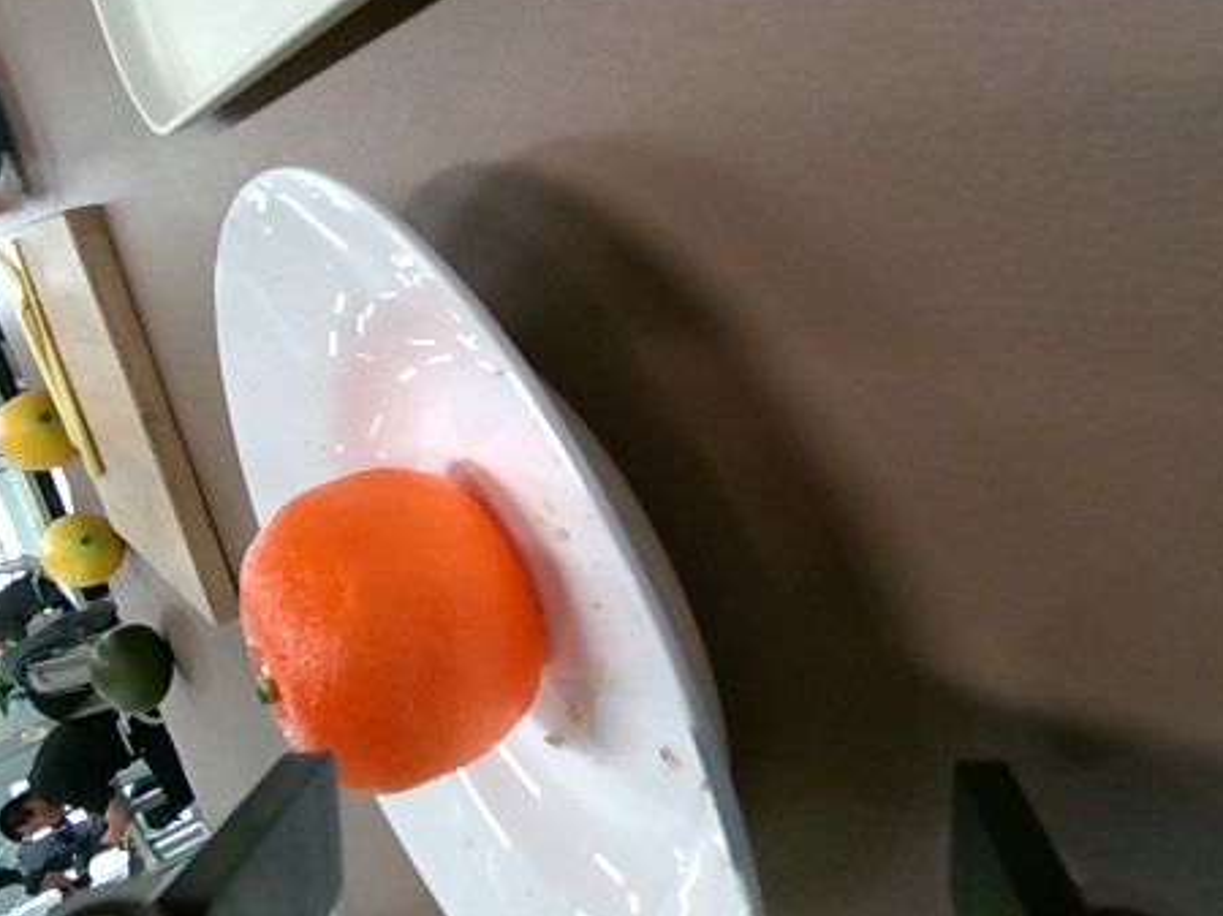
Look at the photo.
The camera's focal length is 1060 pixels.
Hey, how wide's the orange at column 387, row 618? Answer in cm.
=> 6 centimeters
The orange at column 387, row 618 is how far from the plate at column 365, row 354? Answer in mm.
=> 63 millimeters
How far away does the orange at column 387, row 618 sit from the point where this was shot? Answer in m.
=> 0.21 meters
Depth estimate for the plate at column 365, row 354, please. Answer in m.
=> 0.24 meters
